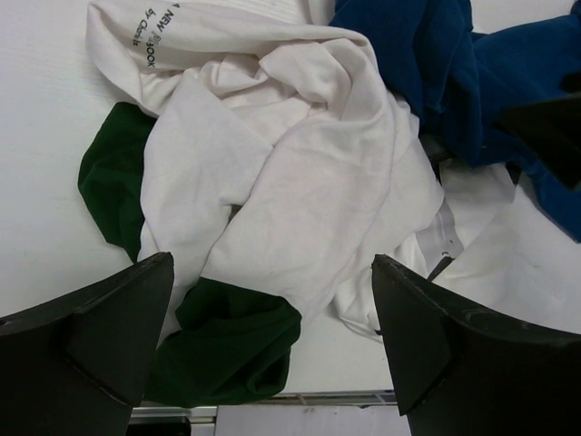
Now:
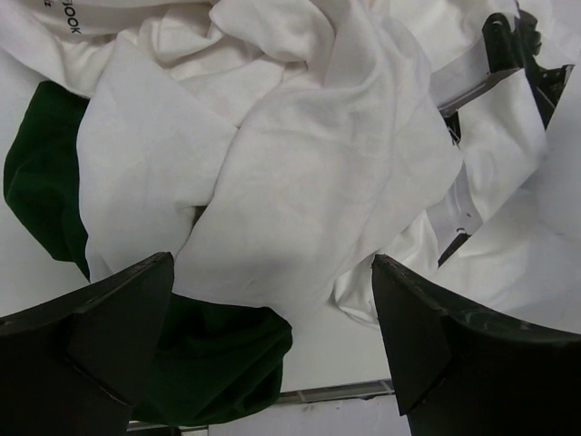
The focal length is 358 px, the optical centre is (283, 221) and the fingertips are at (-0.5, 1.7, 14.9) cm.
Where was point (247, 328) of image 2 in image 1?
[264, 313]
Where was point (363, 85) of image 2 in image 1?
[372, 120]
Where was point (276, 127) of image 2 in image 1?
[304, 147]
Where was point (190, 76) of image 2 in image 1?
[238, 106]
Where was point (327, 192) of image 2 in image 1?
[338, 201]
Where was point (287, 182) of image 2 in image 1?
[308, 191]
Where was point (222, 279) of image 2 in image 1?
[248, 267]
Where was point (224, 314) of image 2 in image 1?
[246, 299]
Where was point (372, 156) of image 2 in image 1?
[376, 175]
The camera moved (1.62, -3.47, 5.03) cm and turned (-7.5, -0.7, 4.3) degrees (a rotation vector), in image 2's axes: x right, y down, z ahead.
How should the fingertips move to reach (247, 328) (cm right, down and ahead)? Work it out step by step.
Same point in image 1: (264, 313)
Lens distortion: small
Corrected for the turn = (264, 313) rotated by (7.5, 0.7, -4.3) degrees = (274, 265)
Parallax in y = 265 - 328 = -63 px
Pixels from centre = 265 - 221 = 44 px
Depth = (focal length * move down - pixels from centre * move ahead) / parallax = (358 * (-3.47) - 44 * 5.03) / (-63) = (-1242.26 - 221.32) / (-63) = -1463.58 / (-63) = 23.2 cm
Right of the camera = (x - centre x) * depth / focal length = (247 - 283) * 23.2 / 358 = -2.3 cm
Down from the camera = (y - centre y) * depth / focal length = (328 - 221) * 23.2 / 358 = 6.9 cm
Offset = (right, down, depth) - fingertips = (-2.3, 6.9, 23.2) - (-0.5, 1.7, 14.9) = (-1.8, 5.2, 8.3) cm
Is that point where the fingertips would close? no
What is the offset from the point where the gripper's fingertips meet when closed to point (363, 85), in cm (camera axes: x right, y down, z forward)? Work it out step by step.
Same point in image 1: (372, 120)
Lens distortion: small
Corrected for the turn = (372, 120) rotated by (7.5, 0.7, -4.3) degrees = (371, 60)
Parallax in y = 60 - 85 = -25 px
Pixels from centre = 60 - 221 = -161 px
Depth = (focal length * move down - pixels from centre * move ahead) / parallax = (358 * (-3.47) - (-161) * 5.03) / (-25) = (-1242.26 - (-809.83)) / (-25) = -432.43 / (-25) = 17.3 cm
Right of the camera = (x - centre x) * depth / focal length = (363 - 283) * 17.3 / 358 = 3.9 cm
Down from the camera = (y - centre y) * depth / focal length = (85 - 221) * 17.3 / 358 = -6.6 cm
Offset = (right, down, depth) - fingertips = (3.9, -6.6, 17.3) - (-0.5, 1.7, 14.9) = (4.4, -8.3, 2.4) cm
Is that point where the fingertips would close? no
